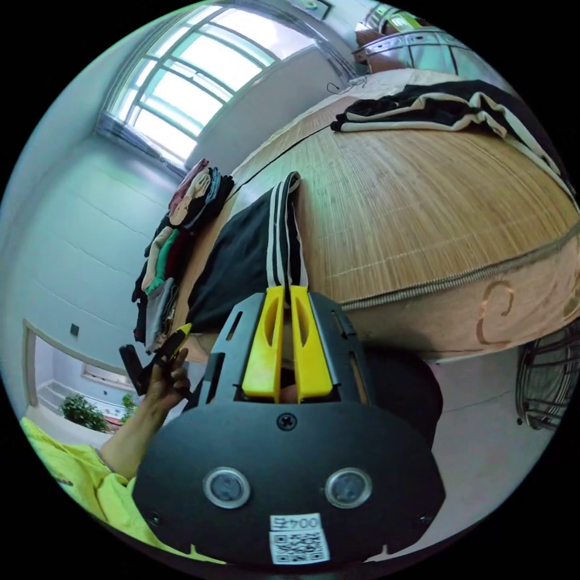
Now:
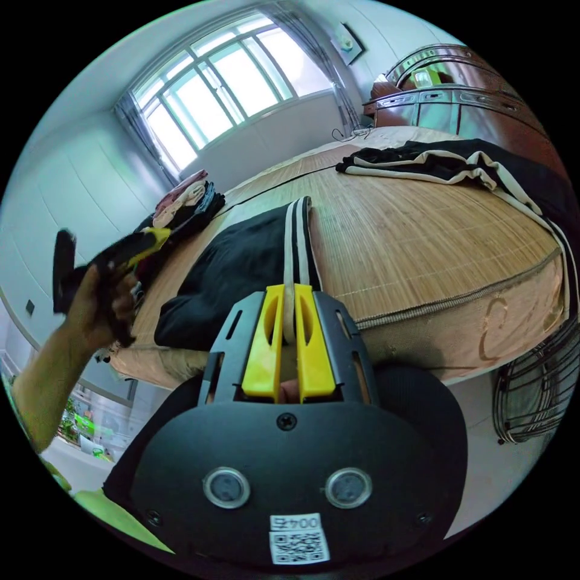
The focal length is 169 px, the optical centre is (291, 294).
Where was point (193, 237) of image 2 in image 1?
[211, 224]
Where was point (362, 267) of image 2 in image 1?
[344, 248]
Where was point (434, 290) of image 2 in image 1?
[415, 272]
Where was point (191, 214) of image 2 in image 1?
[203, 204]
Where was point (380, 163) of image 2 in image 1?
[376, 115]
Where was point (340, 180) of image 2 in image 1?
[336, 141]
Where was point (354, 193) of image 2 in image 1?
[348, 155]
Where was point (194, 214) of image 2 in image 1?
[205, 203]
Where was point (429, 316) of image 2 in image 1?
[406, 302]
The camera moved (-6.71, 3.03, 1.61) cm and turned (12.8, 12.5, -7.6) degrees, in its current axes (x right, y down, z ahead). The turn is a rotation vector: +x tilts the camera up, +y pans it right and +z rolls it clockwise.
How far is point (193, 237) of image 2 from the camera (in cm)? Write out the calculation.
In image 1: (211, 224)
Lens distortion: too large to triangulate
Depth ≈ 80.1 cm
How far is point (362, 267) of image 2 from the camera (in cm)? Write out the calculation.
In image 1: (344, 248)
Lens distortion: small
Without the rotation = (344, 248) rotated by (-12.8, -12.5, 7.6) degrees = (307, 292)
Parallax in x = 307 - 362 = -55 px
Pixels from centre = 307 - 291 = 16 px
Depth = (focal length * move right - pixels from centre * move ahead) / parallax = (169 * (-6.71) - 16 * 1.61) / (-55) = (-1133.99 - 25.76) / (-55) = -1159.75 / (-55) = 21.1 cm
